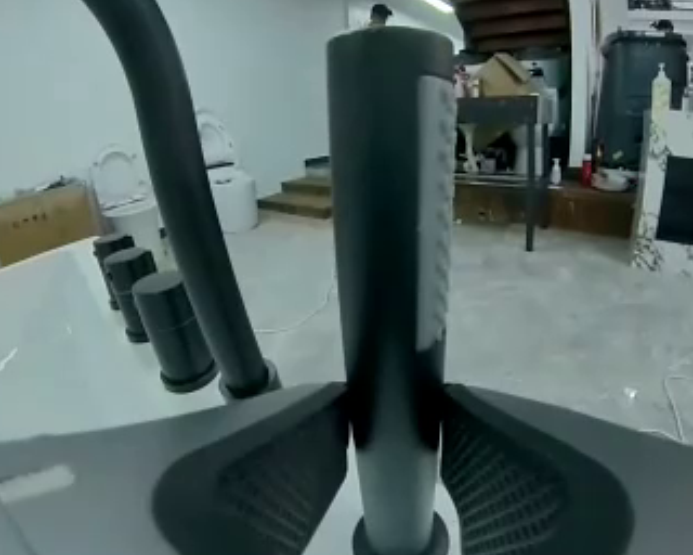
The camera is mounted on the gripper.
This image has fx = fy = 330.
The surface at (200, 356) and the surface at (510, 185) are 1.97 metres apart.
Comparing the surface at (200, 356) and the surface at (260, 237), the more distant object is the surface at (260, 237).
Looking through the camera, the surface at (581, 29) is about 1.48 metres away.
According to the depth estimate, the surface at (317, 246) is 2.21 metres from the camera.
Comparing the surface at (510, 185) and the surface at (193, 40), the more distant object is the surface at (193, 40).
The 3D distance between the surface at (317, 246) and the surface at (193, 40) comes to 2.20 metres.
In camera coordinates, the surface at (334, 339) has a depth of 1.30 metres.
